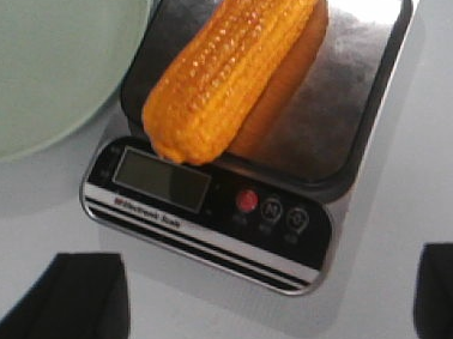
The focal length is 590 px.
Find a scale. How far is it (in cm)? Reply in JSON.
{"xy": [259, 213], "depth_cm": 31.3}
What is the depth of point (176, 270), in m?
0.337
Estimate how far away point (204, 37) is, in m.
0.300
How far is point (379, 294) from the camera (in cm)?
31.3
